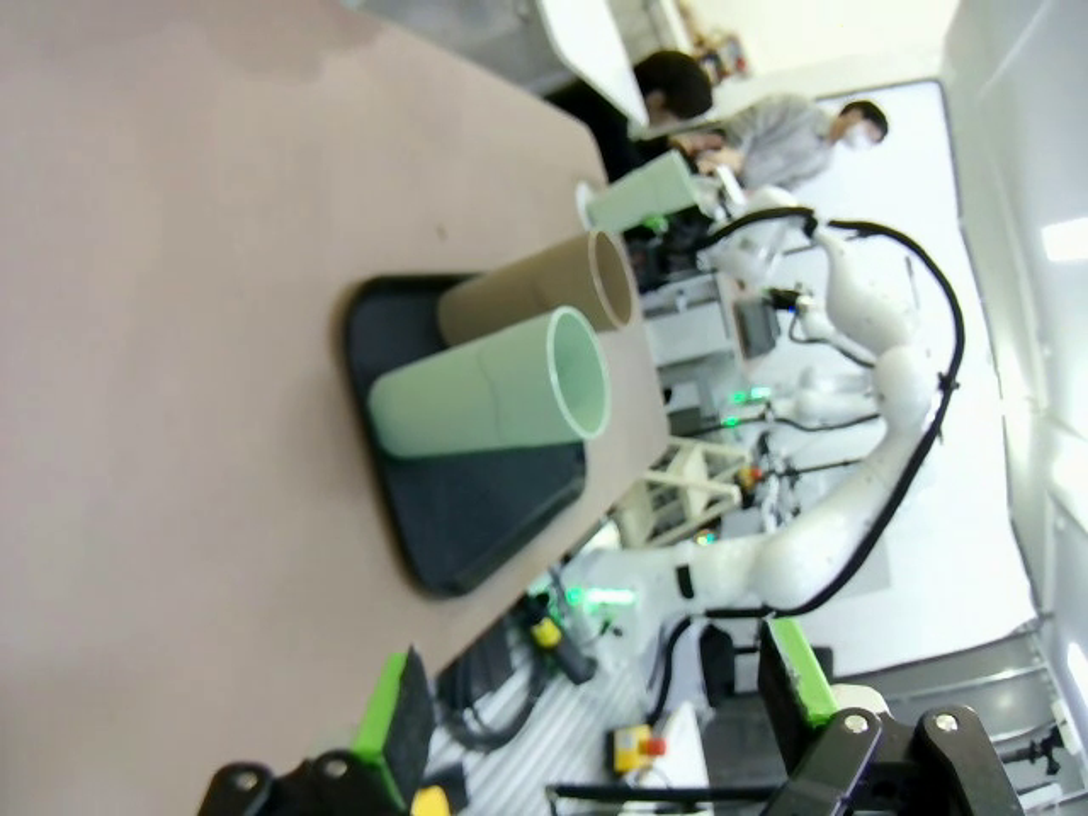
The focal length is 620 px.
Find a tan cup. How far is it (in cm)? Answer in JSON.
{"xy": [583, 272], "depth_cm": 46.7}
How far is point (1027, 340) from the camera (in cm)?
272.8
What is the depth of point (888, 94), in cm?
263.0
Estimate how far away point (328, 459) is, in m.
0.404
